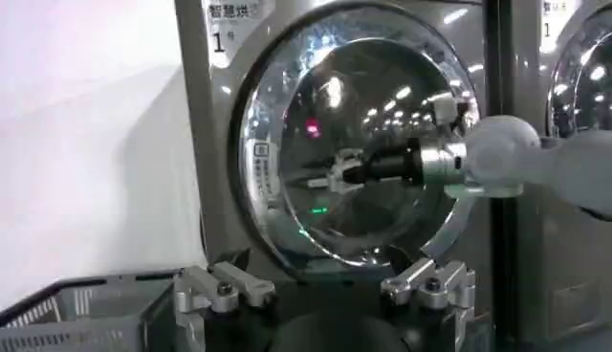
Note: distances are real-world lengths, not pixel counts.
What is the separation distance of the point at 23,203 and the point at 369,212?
1.23 m

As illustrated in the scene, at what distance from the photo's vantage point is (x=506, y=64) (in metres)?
0.75

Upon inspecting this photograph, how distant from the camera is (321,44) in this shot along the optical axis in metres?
0.58

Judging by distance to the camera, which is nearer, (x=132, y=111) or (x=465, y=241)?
(x=465, y=241)

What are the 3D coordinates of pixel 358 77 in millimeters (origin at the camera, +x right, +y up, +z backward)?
(109, 200, -633)

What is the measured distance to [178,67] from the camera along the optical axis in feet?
4.00

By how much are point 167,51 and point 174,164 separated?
43.3 cm

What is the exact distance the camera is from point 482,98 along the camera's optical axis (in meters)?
0.74

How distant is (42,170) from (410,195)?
1257mm

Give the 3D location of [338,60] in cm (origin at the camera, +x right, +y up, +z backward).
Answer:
(6.7, 22.1, -60.2)

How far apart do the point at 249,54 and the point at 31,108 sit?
1028 mm

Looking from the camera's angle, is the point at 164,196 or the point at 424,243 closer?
the point at 424,243

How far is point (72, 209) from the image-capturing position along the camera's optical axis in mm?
1160

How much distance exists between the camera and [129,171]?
1201 millimetres

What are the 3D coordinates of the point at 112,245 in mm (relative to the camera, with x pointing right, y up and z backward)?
(-737, -265, -1205)

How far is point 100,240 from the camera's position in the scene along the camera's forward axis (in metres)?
1.19

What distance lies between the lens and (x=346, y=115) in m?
0.63

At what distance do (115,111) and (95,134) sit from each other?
4.38 inches

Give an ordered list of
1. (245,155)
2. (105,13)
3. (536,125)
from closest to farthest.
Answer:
(245,155)
(536,125)
(105,13)

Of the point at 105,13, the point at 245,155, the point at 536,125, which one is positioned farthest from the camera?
the point at 105,13

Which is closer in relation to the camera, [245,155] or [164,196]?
[245,155]

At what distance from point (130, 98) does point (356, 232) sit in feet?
3.34

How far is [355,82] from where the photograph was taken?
631mm
